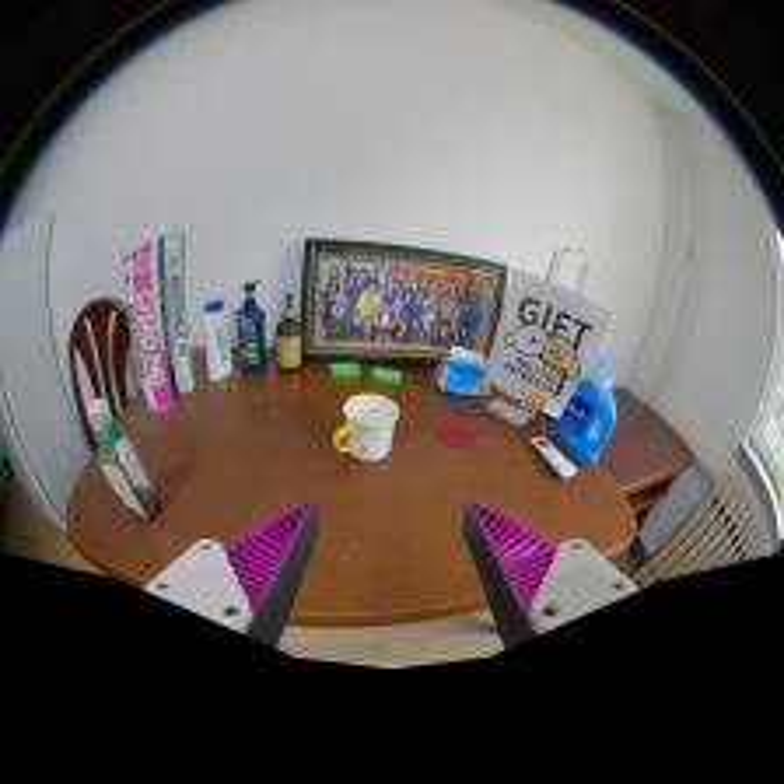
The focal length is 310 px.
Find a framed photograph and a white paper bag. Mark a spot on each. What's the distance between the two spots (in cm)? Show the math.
Framed photograph: at (400, 299), depth ≈ 83.8 cm
White paper bag: at (551, 330), depth ≈ 70.0 cm
Gap across the image ≈ 39.7 cm
Depth gap = 83.8 − 70.0 = 13.8 cm
Total distance = √(gap across the image² + depth gap²) = √(39.7² + 13.8²) = 42.0 cm
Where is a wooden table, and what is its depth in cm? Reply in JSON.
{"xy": [351, 509], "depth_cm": 44.8}
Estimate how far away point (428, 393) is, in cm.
78.8
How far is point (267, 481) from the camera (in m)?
0.46
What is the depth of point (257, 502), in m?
0.42
